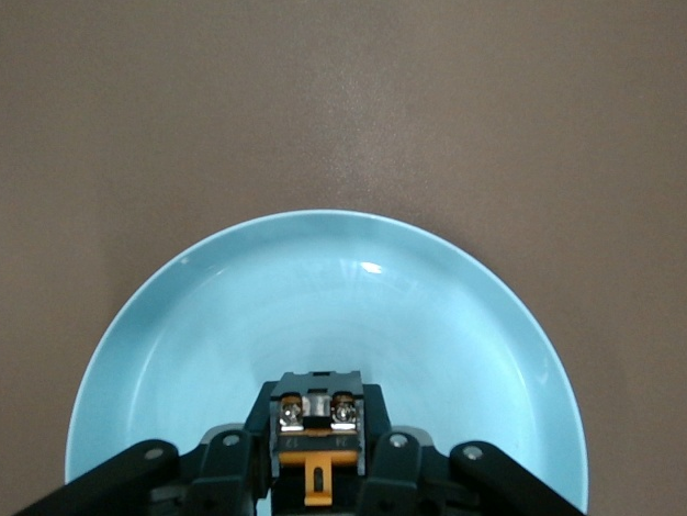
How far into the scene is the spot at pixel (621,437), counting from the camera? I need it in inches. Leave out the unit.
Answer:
6.5
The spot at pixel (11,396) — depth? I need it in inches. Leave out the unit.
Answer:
6.9
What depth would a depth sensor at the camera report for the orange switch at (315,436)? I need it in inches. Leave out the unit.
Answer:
5.1
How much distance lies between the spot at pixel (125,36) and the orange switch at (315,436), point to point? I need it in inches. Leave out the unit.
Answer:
7.1
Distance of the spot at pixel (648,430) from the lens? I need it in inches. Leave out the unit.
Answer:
6.5
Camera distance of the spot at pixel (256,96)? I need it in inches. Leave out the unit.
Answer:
7.1
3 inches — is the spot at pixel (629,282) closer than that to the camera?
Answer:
No.
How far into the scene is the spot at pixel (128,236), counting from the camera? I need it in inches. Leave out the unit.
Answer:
7.0
